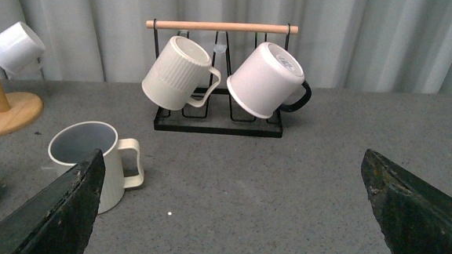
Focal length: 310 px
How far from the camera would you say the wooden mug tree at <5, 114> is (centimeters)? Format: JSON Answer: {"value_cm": 58.6}
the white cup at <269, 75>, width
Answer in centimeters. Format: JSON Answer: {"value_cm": 11.1}
